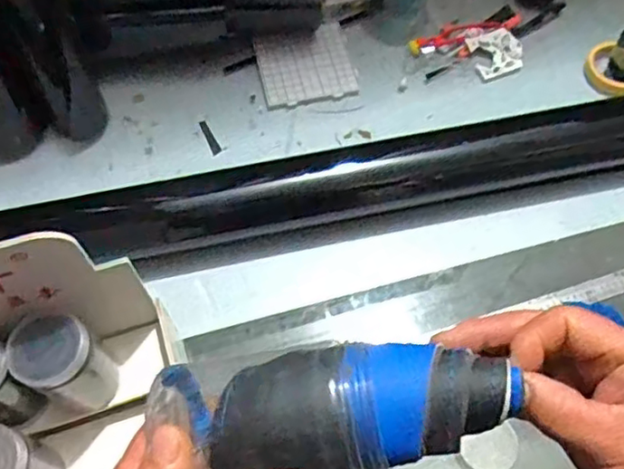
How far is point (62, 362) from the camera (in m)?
0.595
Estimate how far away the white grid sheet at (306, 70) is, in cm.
100.4
